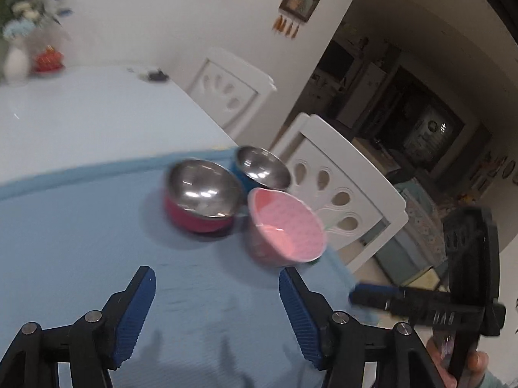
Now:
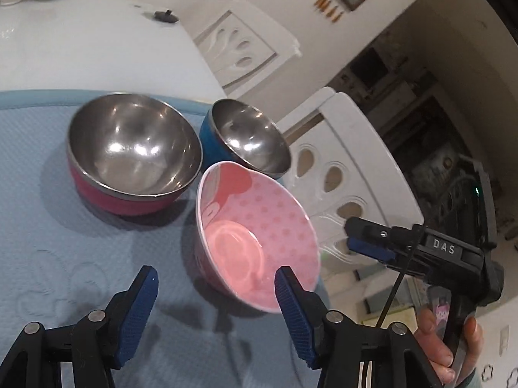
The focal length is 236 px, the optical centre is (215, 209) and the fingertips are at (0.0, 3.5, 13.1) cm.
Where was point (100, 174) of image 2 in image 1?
[186, 212]
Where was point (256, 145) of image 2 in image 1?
[267, 173]
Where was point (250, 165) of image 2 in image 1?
[267, 186]
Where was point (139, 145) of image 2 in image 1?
[203, 191]
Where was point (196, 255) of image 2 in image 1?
[252, 246]
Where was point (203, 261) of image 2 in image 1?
[262, 247]
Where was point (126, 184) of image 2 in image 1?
[202, 215]
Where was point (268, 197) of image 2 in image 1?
[284, 204]
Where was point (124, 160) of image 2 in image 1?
[197, 200]
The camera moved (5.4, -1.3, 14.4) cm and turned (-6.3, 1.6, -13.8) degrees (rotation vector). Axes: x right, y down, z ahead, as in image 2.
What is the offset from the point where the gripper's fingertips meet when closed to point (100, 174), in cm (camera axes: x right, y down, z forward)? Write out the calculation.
In image 1: (186, 212)
Lens distortion: too large to triangulate
Depth ≈ 18.6 cm
Right of the camera ≈ -10.0 cm
Down from the camera ≈ -3.0 cm
Offset = (right, down, depth) − fingertips = (-10.0, -3.0, 18.6) − (0.0, 3.5, 13.1) = (-10.0, -6.5, 5.5) cm
Between the fingers? no
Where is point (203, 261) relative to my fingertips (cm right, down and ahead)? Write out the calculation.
In image 1: (262, 247)
Lens distortion: small
Without the rotation = (262, 247) rotated by (6.3, -1.6, 13.8) degrees = (248, 230)
Disparity in x = 248 − 203 = 45 px
Pixels from centre = 248 − 215 = 33 px
Depth = (focal length × move right − pixels from centre × move ahead) / disparity = (236 × 5.4 − 33 × 14.4) / 45 = (1274.4 − 475.2) / 45 = 799.2 / 45 = 17.8 cm
Right of the camera = (x − centre x) × depth / focal length = (203 − 215) × 17.8 / 236 = -0.9 cm
Down from the camera = (y − centre y) × depth / focal length = (261 − 209) × 17.8 / 236 = 3.9 cm
Offset = (right, down, depth) − fingertips = (-0.9, 3.9, 17.8) − (0.0, 3.5, 13.1) = (-0.9, 0.4, 4.7) cm
Between the fingers? no
